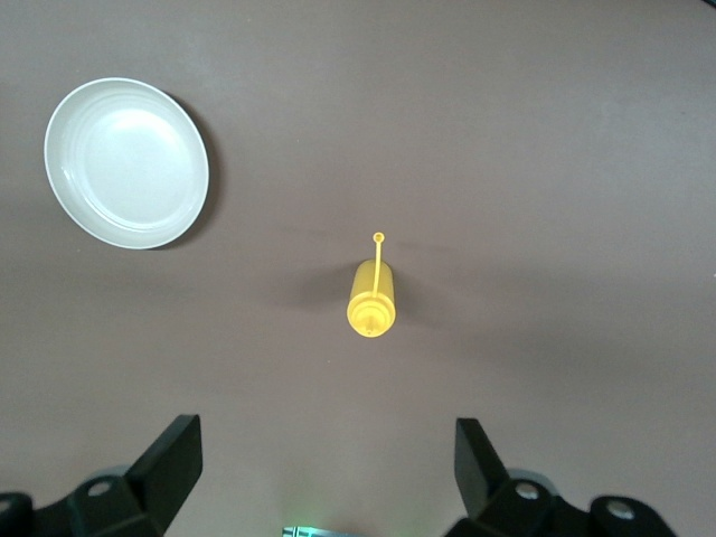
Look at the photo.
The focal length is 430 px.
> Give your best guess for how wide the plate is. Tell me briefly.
Side to side, the width of the plate is about 20 centimetres.
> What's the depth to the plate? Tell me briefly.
Measured from the camera, the plate is 53 centimetres away.
